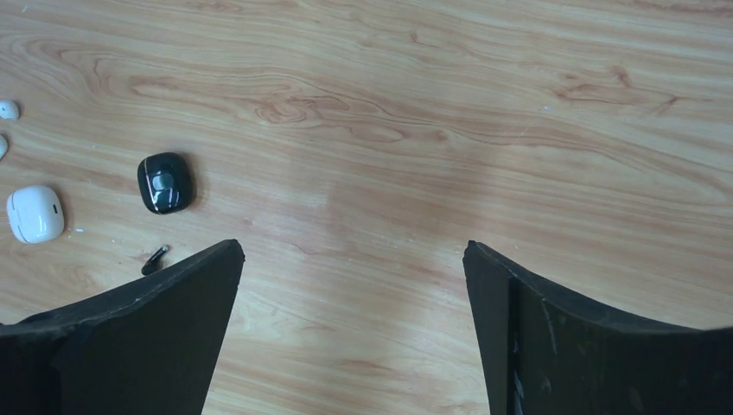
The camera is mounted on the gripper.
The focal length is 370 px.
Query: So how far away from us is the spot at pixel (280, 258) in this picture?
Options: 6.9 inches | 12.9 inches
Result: 12.9 inches
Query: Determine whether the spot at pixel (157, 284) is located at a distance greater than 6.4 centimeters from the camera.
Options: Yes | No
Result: Yes
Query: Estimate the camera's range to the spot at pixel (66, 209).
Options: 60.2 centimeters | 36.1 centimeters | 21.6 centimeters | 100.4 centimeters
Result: 36.1 centimeters
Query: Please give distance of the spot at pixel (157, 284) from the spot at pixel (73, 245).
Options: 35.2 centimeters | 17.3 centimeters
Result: 35.2 centimeters
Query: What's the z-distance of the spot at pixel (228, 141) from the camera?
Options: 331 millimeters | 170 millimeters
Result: 331 millimeters
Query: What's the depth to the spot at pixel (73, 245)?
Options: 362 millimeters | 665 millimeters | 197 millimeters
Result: 362 millimeters
